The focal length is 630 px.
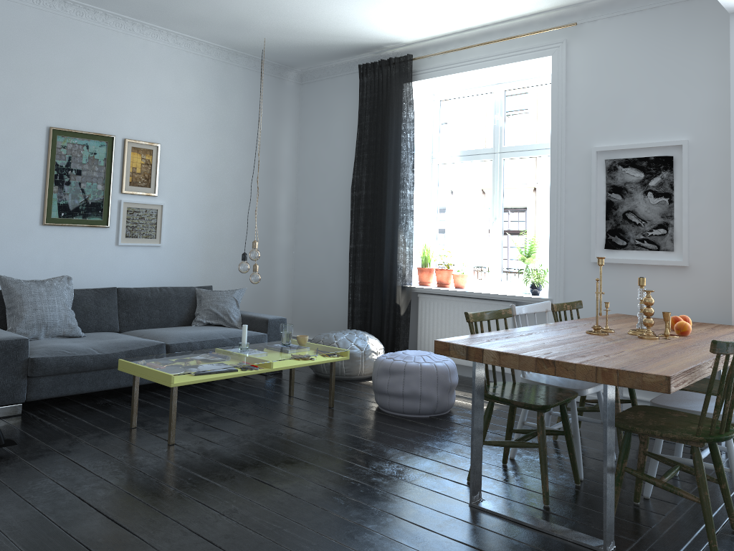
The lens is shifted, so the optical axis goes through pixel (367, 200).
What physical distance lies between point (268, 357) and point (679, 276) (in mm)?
7328

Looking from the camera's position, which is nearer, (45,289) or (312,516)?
(312,516)

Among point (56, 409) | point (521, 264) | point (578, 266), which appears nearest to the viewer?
point (56, 409)

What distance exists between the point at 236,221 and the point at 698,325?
14.4 ft

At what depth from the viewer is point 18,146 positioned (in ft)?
16.6

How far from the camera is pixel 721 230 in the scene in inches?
169

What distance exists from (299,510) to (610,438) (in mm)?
1317

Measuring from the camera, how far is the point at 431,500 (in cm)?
285

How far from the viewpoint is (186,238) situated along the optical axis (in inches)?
243

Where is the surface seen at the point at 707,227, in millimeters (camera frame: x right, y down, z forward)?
(2348, 185, 4357)

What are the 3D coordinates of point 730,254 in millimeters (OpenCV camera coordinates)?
(2449, 364, 4249)

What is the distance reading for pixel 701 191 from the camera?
4400 millimetres

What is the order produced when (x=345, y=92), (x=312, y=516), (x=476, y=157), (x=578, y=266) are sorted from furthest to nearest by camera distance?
(x=345, y=92) → (x=476, y=157) → (x=578, y=266) → (x=312, y=516)

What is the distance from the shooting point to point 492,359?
2677 millimetres

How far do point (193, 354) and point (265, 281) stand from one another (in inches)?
188

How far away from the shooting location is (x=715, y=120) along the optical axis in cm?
437

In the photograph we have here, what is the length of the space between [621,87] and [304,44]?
3003 mm

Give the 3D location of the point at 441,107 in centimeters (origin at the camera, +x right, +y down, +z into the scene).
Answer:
(78, -96, 656)

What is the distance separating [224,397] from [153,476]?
5.17 feet

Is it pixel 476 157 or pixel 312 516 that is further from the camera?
pixel 476 157

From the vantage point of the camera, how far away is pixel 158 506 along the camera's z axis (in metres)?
2.68

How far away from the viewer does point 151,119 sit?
19.4 ft

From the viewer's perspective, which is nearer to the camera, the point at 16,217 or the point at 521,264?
the point at 16,217
